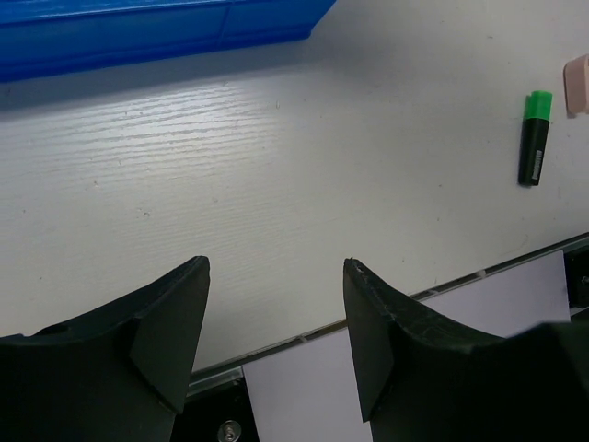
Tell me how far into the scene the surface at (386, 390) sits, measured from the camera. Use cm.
The z-distance from the camera to the surface at (386, 390) is 8 centimetres.

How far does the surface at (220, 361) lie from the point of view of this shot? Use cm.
The camera is separated from the surface at (220, 361) by 30 centimetres.

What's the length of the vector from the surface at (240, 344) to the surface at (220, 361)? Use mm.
The surface at (240, 344) and the surface at (220, 361) sit about 21 millimetres from each other.

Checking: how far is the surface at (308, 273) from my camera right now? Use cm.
The surface at (308, 273) appears at a camera distance of 33 centimetres.

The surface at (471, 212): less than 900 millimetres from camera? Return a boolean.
True

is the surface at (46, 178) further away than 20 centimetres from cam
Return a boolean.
True

